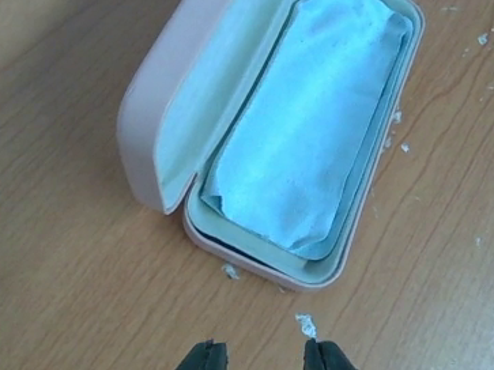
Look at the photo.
Operator: Tell me: the case at (191, 87) or the light blue cloth, which is nearer the camera?
Robot: case
Operator: Quick check: width of the light blue cloth? Measure in centimetres. Number only.
Robot: 5.7
